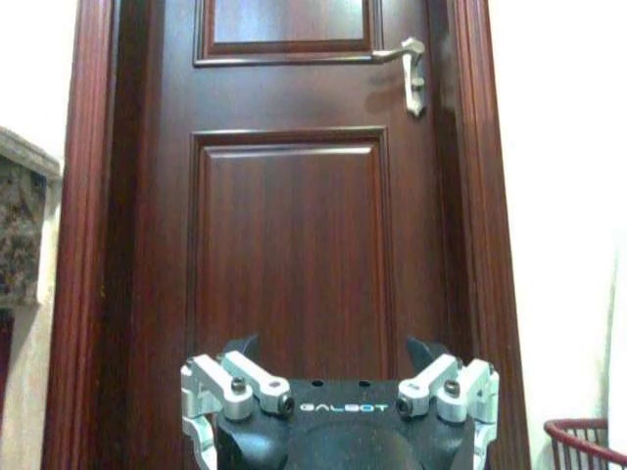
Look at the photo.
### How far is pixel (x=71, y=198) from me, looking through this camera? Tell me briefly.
Roughly 581 millimetres.

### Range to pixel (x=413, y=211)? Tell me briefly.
693 millimetres or so.

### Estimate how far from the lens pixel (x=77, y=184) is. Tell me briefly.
Somewhere near 585 millimetres.

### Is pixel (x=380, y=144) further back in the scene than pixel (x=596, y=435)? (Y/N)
Y

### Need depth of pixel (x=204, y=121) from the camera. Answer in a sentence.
It's roughly 716 millimetres from the lens.

